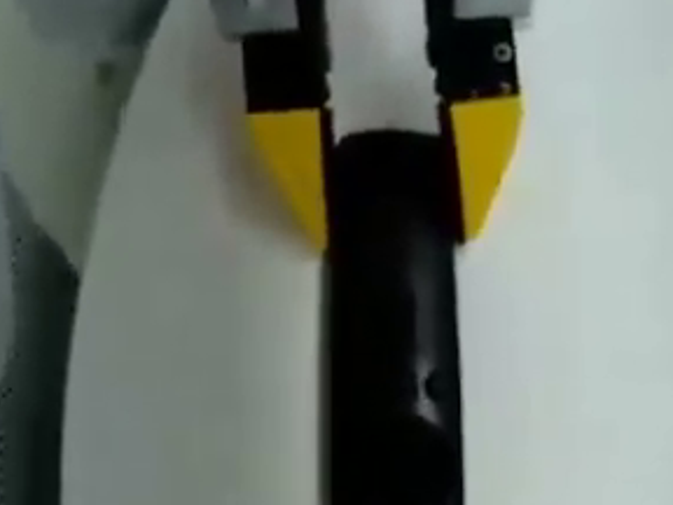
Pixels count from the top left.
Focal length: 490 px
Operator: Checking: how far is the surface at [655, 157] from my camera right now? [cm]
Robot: The surface at [655, 157] sits about 16.3 centimeters away.
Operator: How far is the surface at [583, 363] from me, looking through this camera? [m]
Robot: About 0.140 meters from the camera.
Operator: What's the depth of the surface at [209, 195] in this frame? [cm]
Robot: Somewhere near 17.6 centimeters.
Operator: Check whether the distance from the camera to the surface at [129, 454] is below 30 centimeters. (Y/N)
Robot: Y
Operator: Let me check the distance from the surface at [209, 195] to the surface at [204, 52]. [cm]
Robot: About 7.6 centimeters apart.
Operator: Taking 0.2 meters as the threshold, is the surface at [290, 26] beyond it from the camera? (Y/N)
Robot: N
